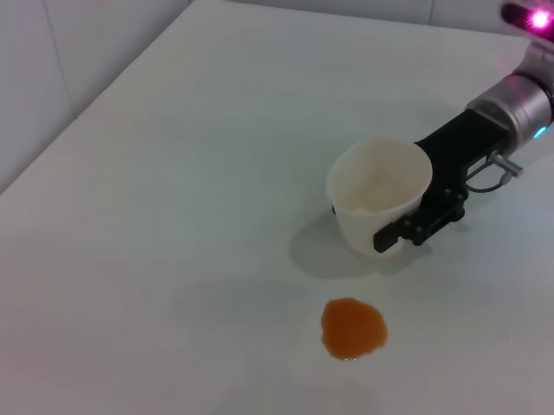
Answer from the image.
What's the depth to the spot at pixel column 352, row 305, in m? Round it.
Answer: Around 0.40 meters.
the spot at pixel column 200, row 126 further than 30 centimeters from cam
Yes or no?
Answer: Yes.
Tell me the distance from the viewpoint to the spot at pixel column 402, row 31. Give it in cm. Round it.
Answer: Around 79 centimeters.
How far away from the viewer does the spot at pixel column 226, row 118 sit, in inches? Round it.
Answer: Around 23 inches.
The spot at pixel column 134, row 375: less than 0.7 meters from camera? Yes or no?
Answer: Yes.
